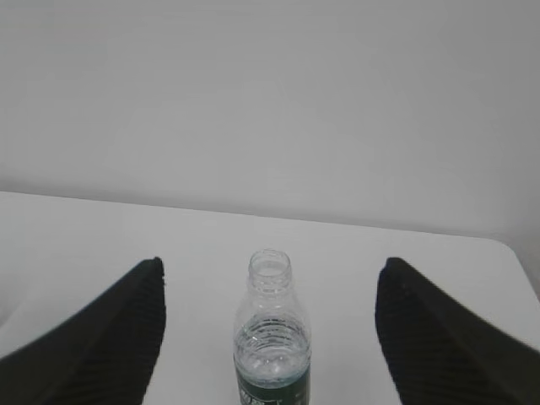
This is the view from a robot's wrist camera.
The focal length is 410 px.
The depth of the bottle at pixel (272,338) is 11.7 in.
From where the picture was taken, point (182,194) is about 24.8 in away.
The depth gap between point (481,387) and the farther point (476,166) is 17.9 in.
